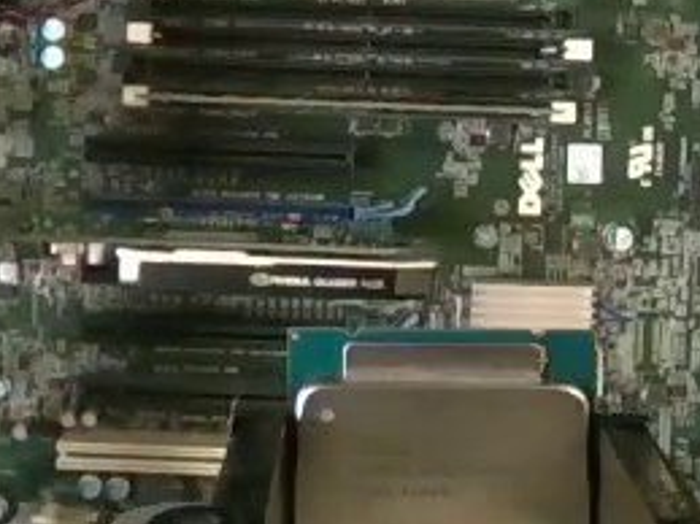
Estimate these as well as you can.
Query: How much further from the lens than the cpu located at [439, 503] is pixel [641, 17]?
[A] 19.4 cm [B] 11.2 cm [C] 6.5 cm [D] 3.7 cm
Result: A
Query: State how much farther from the camera pixel [387, 82] is than pixel [417, 403].
[A] 19.7 cm [B] 40.2 cm [C] 82.1 cm
Result: A
Query: Tell me how far into the scene pixel [228, 347] sits, measured from the camera.
[A] 21.7 cm [B] 12.7 cm [C] 37.2 cm [D] 7.4 cm
Result: C
Query: Can you tell how far pixel [268, 449] is from the camera?
[A] 8.7 cm [B] 5.1 cm [C] 14.8 cm [D] 25.3 cm
Result: C
